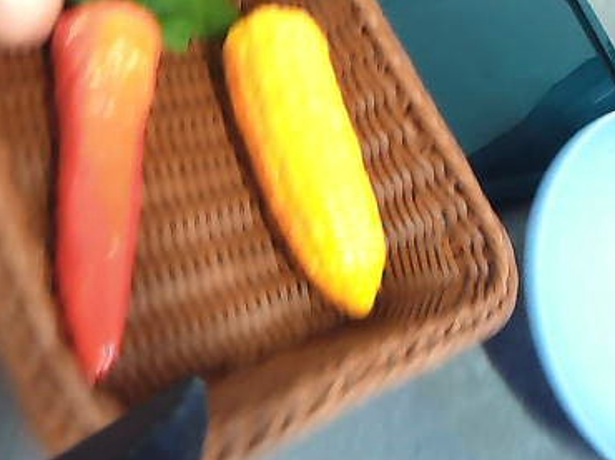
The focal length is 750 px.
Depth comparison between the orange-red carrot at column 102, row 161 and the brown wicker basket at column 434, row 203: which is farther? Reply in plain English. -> The brown wicker basket is farther.
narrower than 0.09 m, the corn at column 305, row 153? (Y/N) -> Y
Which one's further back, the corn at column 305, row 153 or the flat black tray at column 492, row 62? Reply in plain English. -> The more distant is the flat black tray.
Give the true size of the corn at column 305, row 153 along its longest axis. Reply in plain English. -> Around 0.143 m long.
